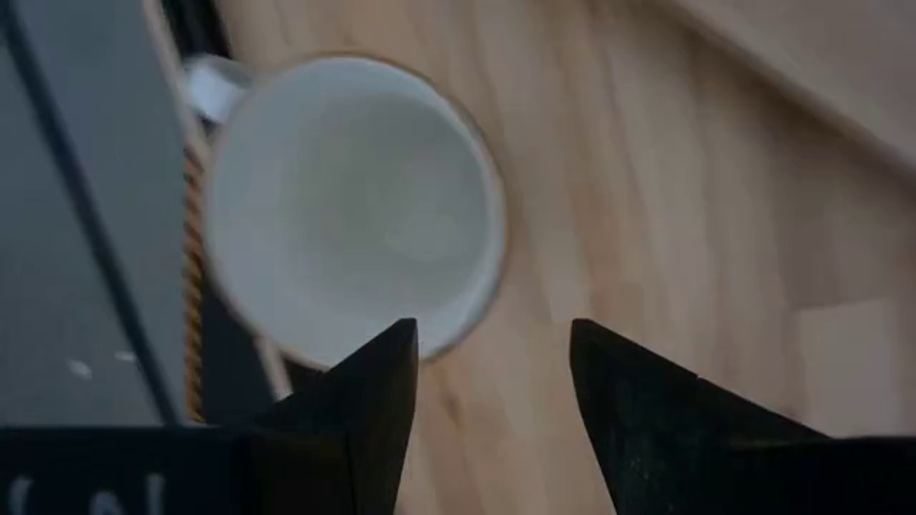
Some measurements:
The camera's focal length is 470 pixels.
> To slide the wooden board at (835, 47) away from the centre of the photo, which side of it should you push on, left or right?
left
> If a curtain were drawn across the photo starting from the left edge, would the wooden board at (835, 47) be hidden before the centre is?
no
